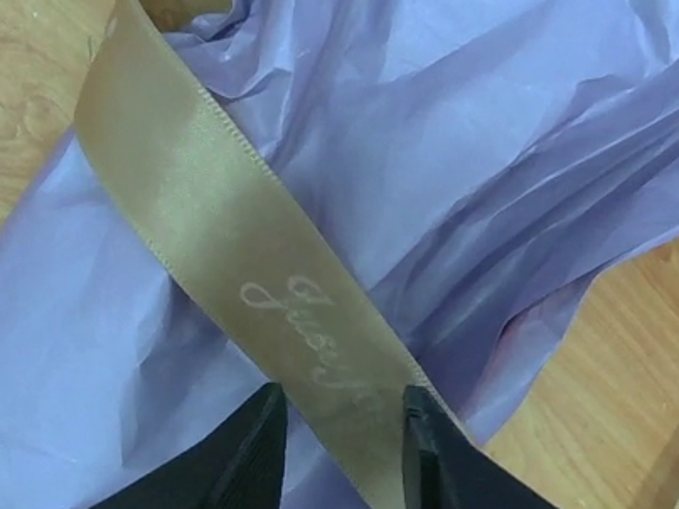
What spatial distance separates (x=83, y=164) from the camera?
140 mm

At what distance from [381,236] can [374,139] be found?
20mm

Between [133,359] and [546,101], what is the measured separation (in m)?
0.095

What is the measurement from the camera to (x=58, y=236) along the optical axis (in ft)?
0.458

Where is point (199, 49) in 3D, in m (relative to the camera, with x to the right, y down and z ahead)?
(-0.027, -0.039, 0.143)

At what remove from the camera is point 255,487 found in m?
0.106

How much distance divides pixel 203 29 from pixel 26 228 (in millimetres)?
53

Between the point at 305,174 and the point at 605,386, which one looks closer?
the point at 305,174

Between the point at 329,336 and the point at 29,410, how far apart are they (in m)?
0.061

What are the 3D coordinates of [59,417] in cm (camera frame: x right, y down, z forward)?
(-5.4, 3.2, 14.1)

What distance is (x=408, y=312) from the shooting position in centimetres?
15.3

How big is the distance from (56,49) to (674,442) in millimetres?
215

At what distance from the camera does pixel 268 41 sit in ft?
0.432

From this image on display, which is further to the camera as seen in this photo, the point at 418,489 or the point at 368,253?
the point at 368,253

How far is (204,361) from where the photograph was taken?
0.472 ft

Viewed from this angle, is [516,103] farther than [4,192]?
No

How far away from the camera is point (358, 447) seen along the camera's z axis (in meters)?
0.140

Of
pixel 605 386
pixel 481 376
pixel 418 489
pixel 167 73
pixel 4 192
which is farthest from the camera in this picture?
pixel 605 386

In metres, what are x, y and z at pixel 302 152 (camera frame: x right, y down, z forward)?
(-0.007, -0.020, 0.145)

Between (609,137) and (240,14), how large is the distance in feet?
0.255

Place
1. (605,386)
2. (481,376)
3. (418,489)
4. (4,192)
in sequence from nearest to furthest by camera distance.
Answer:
(418,489) → (481,376) → (4,192) → (605,386)

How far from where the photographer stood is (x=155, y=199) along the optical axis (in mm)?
130

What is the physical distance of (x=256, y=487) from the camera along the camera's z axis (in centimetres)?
10.6
